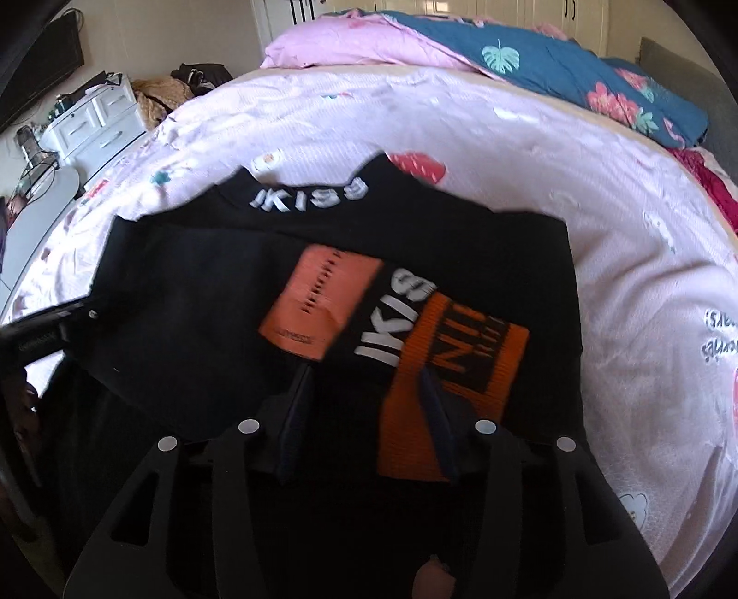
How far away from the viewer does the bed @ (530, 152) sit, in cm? ~25.7 cm
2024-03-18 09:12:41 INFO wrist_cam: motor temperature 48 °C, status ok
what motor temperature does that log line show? the log line shows a motor temperature of 48 °c.
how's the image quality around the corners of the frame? the corners are darkened, with a rounded black edge like a wide-angle lens gives.
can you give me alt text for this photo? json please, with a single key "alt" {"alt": "a black garment with white lettering and orange patches laid out on a patterned bed, seen from behind gripper jaws"}
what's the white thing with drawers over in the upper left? a small chest of drawers
